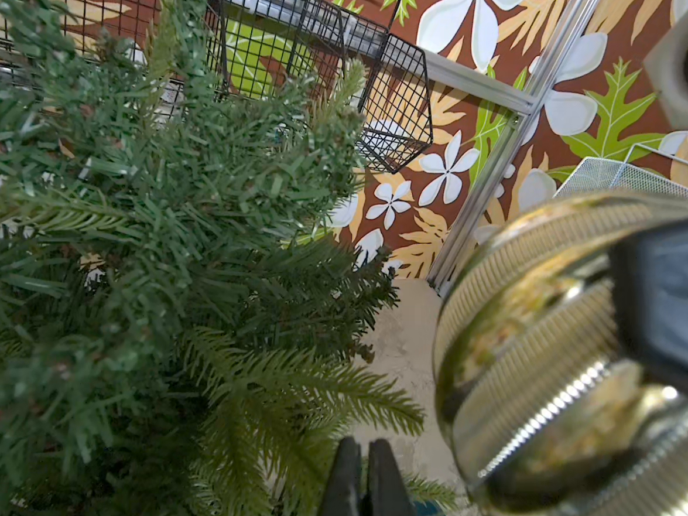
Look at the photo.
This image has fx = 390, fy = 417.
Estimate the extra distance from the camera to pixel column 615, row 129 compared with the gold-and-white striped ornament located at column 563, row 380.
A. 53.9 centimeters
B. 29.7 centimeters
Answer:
A
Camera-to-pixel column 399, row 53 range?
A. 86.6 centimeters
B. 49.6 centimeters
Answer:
B
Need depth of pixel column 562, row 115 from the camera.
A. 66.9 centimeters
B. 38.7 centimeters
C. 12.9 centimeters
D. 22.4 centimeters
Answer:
A
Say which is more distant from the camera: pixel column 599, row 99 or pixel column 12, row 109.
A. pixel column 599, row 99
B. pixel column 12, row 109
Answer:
A
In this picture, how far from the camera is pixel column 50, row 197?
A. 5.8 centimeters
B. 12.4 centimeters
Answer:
B
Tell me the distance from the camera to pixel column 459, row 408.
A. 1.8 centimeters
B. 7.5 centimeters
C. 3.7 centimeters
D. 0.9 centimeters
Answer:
B
